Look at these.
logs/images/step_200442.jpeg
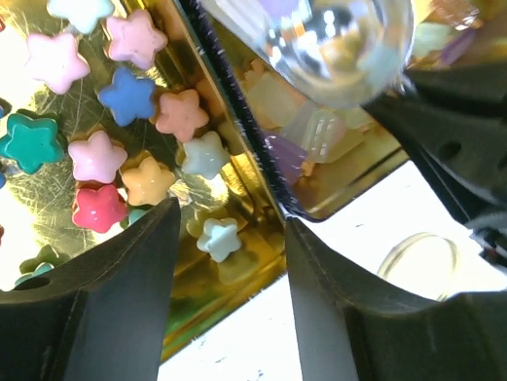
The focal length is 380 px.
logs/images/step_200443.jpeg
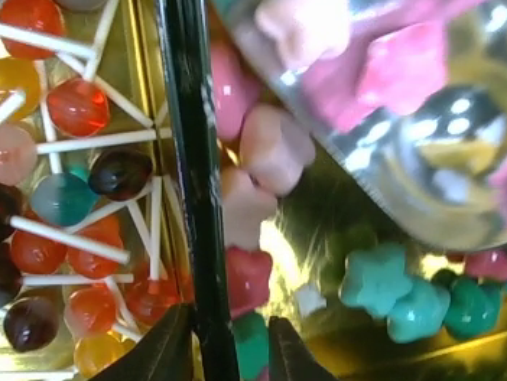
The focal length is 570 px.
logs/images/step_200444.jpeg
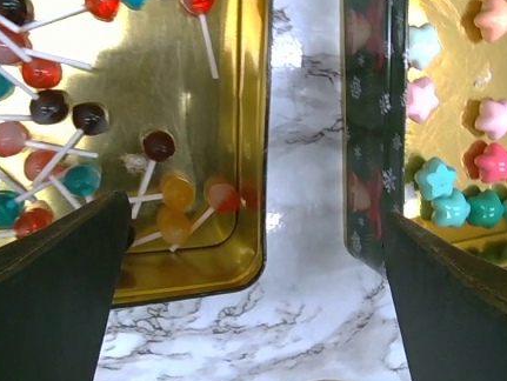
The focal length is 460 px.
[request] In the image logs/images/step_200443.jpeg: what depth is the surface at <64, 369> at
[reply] Around 0.159 meters.
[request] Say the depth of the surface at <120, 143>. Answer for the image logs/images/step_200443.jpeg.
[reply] That's 0.144 meters.
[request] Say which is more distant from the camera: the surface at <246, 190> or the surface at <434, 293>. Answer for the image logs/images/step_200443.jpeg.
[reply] The surface at <434, 293>, I'd say.
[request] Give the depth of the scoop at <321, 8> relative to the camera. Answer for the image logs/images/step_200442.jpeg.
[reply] Its depth is about 0.145 meters.
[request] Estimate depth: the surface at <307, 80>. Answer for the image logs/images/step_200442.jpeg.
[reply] 0.152 meters from the camera.
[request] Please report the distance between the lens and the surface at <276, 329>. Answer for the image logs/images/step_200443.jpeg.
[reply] Roughly 0.126 meters from the viewpoint.
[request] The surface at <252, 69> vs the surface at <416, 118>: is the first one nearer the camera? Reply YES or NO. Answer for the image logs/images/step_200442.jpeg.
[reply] NO
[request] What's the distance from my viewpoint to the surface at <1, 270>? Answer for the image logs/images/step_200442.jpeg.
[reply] 0.171 meters, roughly.
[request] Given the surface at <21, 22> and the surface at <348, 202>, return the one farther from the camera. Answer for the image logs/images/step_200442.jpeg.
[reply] Looks like the surface at <348, 202>.
